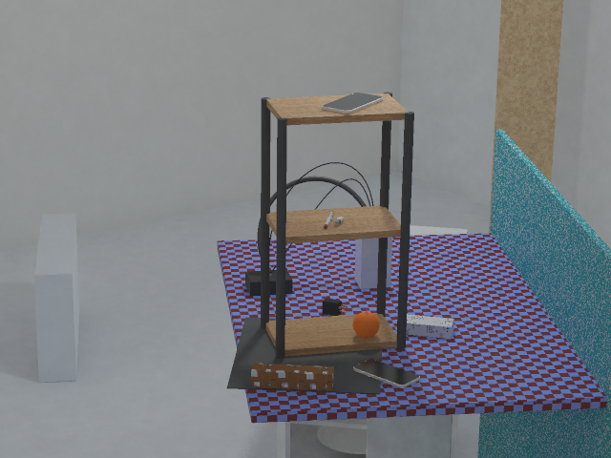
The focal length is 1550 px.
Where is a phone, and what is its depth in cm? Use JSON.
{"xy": [352, 103], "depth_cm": 351.9}
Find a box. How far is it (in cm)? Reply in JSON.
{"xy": [292, 377], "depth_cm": 342.6}
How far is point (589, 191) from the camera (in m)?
6.713
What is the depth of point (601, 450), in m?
3.475
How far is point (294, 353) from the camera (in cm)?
361.1
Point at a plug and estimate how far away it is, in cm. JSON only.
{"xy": [332, 306], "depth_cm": 384.5}
